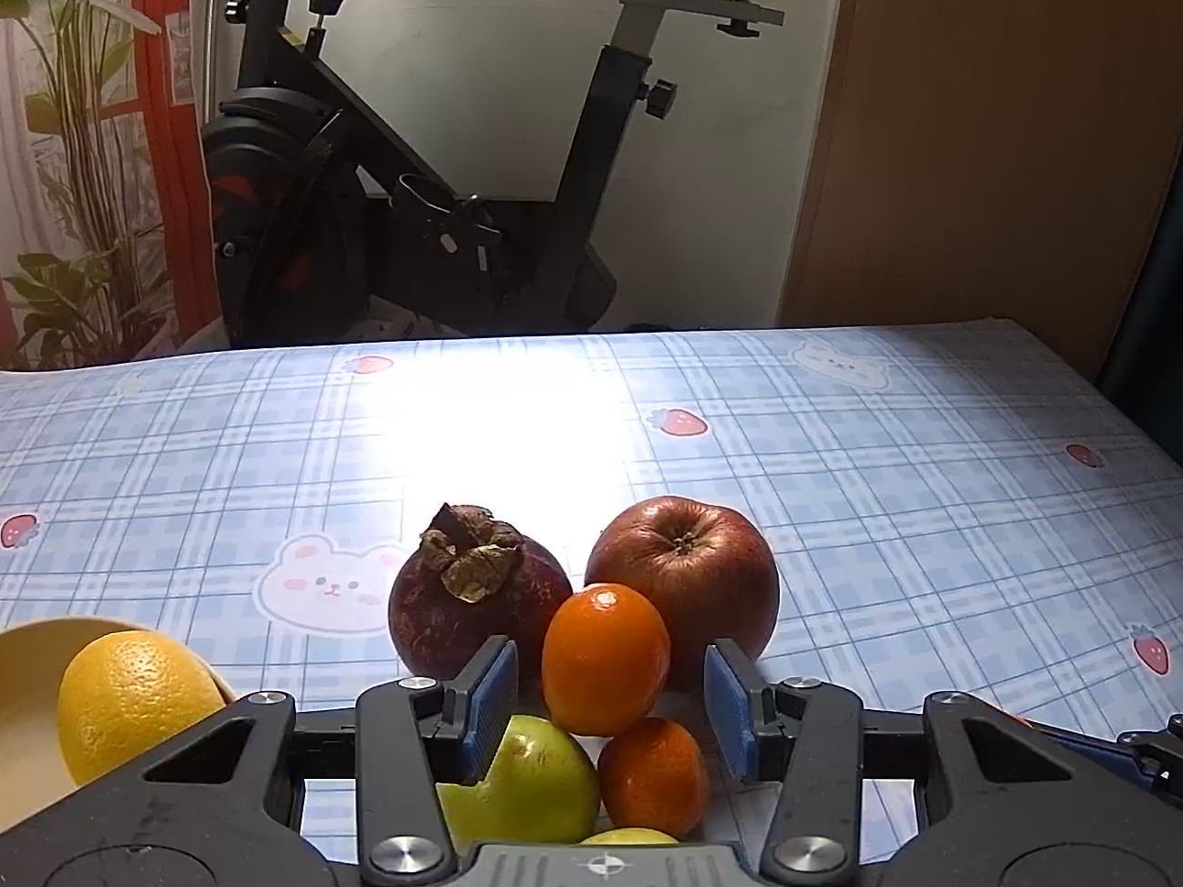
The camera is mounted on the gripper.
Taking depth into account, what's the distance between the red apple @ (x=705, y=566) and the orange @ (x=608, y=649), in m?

Roughly 0.044 m

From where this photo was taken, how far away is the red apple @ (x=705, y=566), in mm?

Roughly 205 mm

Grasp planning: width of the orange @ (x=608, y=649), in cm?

Roughly 3.5 cm

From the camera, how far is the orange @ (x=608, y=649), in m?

Roughly 0.178 m

